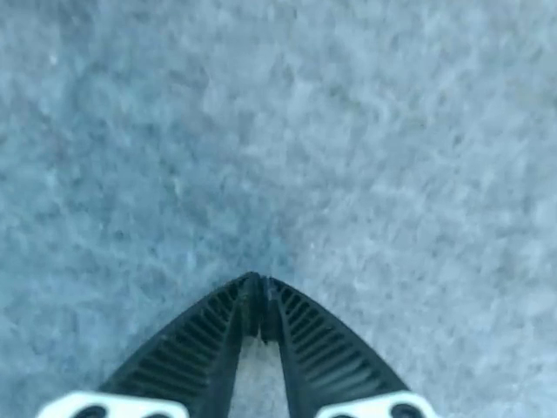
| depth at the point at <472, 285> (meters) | 0.122 |
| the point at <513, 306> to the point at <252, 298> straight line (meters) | 0.081 |
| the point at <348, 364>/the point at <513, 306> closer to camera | point at <348, 364> |
